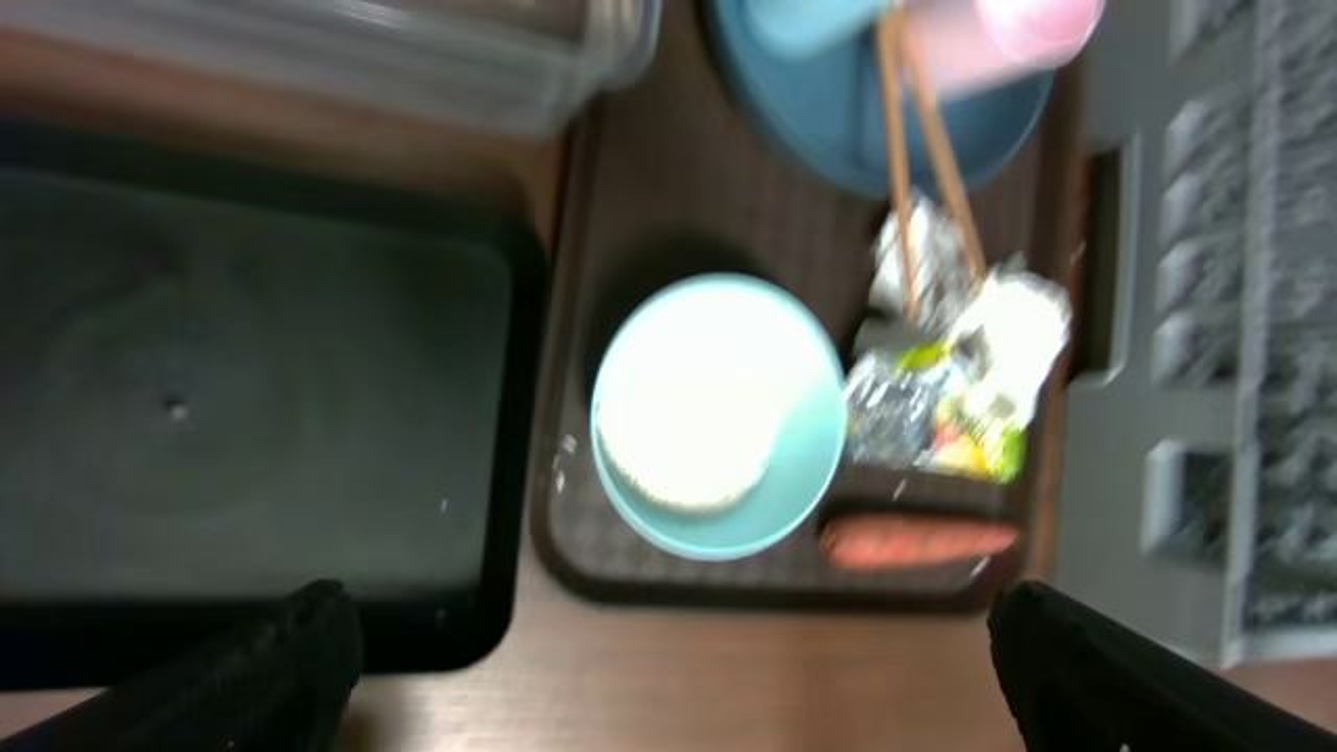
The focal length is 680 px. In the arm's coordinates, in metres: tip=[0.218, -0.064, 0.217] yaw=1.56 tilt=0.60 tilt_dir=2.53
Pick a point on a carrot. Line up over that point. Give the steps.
Carrot: at (870, 542)
Where the gripper would land: (489, 463)
Offset right in the image ~ 0.183 m
Offset up in the image ~ -0.041 m
Image right, in the arm's axes = (cos(yaw), sin(yaw)) = (cos(1.56), sin(1.56)) = (0.011, 1.000)
Image up, in the arm's axes = (-sin(yaw), cos(yaw)) = (-1.000, 0.011)
Move = offset right * image right + offset up * image up = 0.183 * (0.011, 1.000) + (-0.041) * (-1.000, 0.011) = (0.043, 0.183) m
Target = tip + move = (0.218, -0.064) + (0.043, 0.183) = (0.261, 0.119) m
Distance to move = sqrt(0.043**2 + 0.183**2) = 0.188 m
Lined up before moving (within 0.02 m)? 0.188 >= 0.02, so no
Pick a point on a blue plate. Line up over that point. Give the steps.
Blue plate: at (809, 97)
Where the gripper would land: (489, 463)
Offset right in the image ~ 0.159 m
Offset up in the image ~ 0.191 m
Image right, in the arm's axes = (cos(yaw), sin(yaw)) = (cos(1.56), sin(1.56)) = (0.011, 1.000)
Image up, in the arm's axes = (-sin(yaw), cos(yaw)) = (-1.000, 0.011)
Move = offset right * image right + offset up * image up = 0.159 * (0.011, 1.000) + 0.191 * (-1.000, 0.011) = (-0.189, 0.161) m
Target = tip + move = (0.218, -0.064) + (-0.189, 0.161) = (0.029, 0.097) m
Distance to move = sqrt((-0.189)**2 + 0.161**2) = 0.248 m
Lined up before moving (within 0.02 m)? 0.248 >= 0.02, so no
